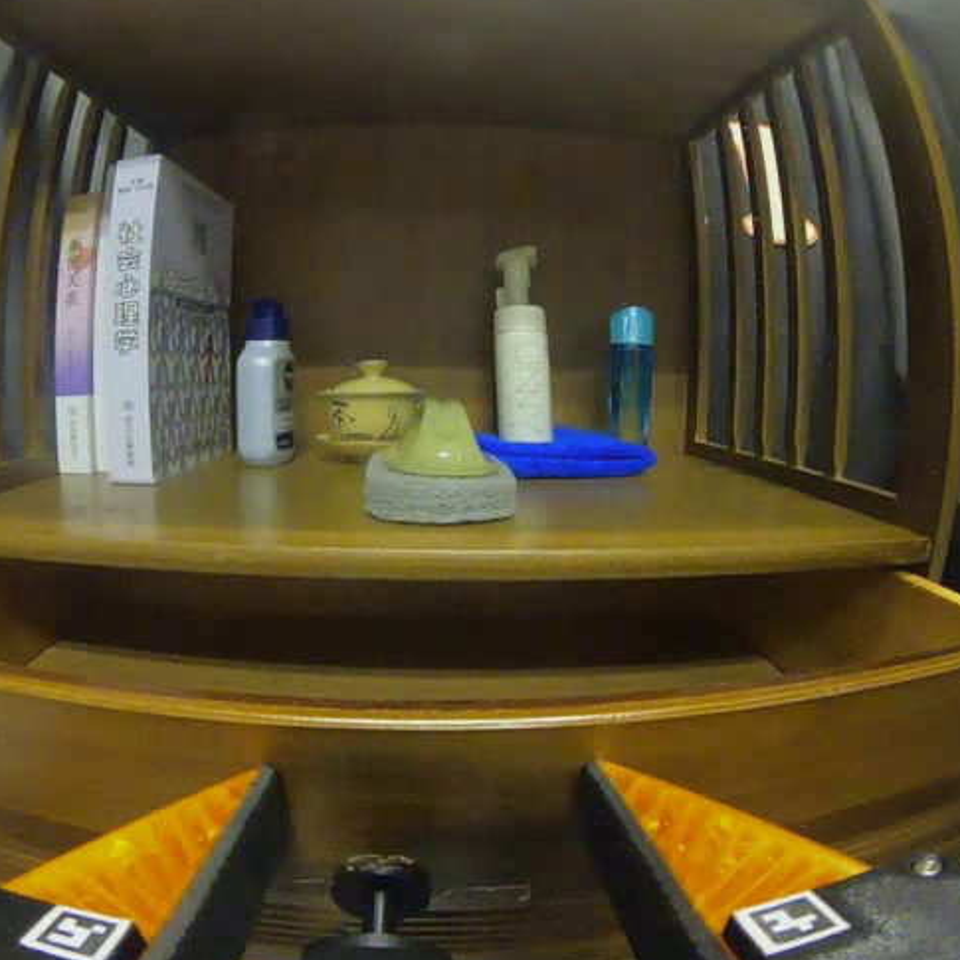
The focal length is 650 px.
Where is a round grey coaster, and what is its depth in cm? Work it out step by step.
Pixel: (438, 499)
Edge pixels: (365, 485), (513, 496)
Apparent size = √((513 - 365)² + (496 - 485)²) = 148 px
Actual size ≈ 7.3 cm
Depth = focal length · actual size / apparent size = 650 · 7.3 / 148 = 32.1 cm
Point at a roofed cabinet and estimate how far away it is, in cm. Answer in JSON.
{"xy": [426, 20], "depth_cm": 32.5}
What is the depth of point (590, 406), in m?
0.595
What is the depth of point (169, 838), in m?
0.107
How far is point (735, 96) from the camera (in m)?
0.387
